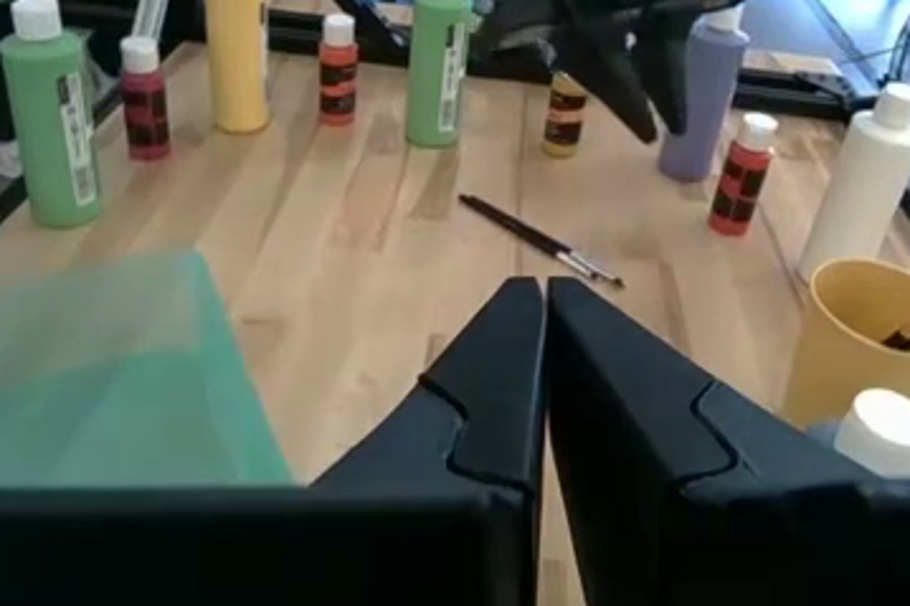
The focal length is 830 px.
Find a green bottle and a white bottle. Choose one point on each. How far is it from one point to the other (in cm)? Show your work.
Green bottle: at (44, 57), depth ≈ 53.2 cm
White bottle: at (883, 145), depth ≈ 55.7 cm
Gap in the image plane ≈ 55.9 cm
Depth gap = 55.7 - 53.2 = 2.5 cm
Straight-line distance = √(gap in the image plane² + depth gap²) = √(55.9² + 2.5²) = 56.0 cm
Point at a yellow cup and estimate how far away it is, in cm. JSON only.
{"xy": [873, 297], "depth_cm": 47.7}
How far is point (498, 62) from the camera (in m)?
0.882
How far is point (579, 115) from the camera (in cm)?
74.1
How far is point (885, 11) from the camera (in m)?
3.740
